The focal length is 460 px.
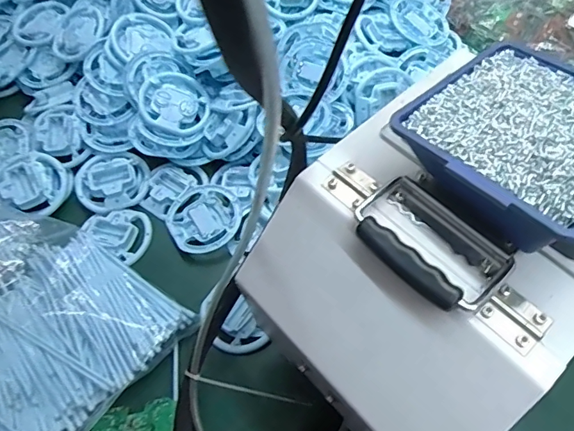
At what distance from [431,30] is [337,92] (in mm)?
231

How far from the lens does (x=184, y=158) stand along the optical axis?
725 mm

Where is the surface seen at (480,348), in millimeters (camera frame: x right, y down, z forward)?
(119, 82, 280)

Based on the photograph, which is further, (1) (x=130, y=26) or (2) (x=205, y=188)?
(1) (x=130, y=26)

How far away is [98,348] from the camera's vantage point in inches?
22.60

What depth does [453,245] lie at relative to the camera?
1.013ft

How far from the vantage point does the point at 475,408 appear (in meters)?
0.282

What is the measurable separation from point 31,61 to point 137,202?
39.2 cm

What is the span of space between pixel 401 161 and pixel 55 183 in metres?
0.574

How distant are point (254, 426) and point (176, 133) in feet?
1.414

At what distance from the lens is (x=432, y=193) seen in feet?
1.101

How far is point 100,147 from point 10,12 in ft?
1.573

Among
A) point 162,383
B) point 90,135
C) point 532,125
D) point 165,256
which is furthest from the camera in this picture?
point 90,135

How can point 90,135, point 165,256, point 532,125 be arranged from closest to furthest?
1. point 532,125
2. point 165,256
3. point 90,135

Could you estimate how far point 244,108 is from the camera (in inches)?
27.14

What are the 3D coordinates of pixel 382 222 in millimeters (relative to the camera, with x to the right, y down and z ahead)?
(65, 5, 310)

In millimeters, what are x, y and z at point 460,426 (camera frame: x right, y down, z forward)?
(110, 133, 288)

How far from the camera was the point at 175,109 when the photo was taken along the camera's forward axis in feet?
2.361

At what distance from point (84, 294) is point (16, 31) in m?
0.618

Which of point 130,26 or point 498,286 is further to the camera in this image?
point 130,26

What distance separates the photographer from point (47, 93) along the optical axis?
83.7cm

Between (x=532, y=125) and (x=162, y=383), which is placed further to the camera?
(x=162, y=383)

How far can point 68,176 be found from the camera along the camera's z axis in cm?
74.4
